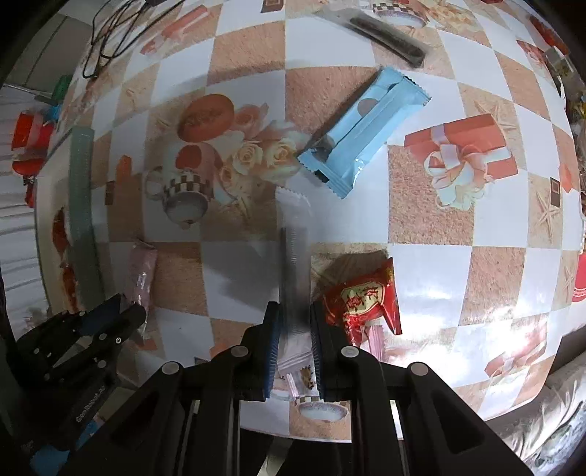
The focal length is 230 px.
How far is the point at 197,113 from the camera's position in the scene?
0.146 meters

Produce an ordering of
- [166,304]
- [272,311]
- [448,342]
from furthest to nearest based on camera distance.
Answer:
[166,304], [448,342], [272,311]

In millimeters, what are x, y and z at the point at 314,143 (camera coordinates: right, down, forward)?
(13, -66, 132)

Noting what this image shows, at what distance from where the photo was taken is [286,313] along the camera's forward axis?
11.9 centimetres

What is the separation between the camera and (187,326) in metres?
0.180

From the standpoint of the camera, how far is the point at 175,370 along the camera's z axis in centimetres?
6.0

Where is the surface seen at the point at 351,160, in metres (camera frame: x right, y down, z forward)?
(0.033, -0.050, 0.121)

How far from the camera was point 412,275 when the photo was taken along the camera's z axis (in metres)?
0.137

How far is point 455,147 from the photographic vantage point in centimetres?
11.5

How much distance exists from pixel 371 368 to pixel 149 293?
7.79 inches

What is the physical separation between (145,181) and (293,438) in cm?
30.2

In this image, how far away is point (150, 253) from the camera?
0.558 ft

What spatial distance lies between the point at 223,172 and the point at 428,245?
0.495 feet

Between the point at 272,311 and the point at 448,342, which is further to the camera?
the point at 448,342

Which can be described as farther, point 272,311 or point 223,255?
point 223,255

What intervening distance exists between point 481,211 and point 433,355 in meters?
0.117

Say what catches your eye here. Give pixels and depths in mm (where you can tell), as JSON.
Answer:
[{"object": "light blue packet", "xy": [362, 128], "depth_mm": 116}, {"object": "dark stick packet", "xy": [388, 35]}, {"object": "red packet", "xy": [366, 300], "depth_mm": 126}]

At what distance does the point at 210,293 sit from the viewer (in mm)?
169
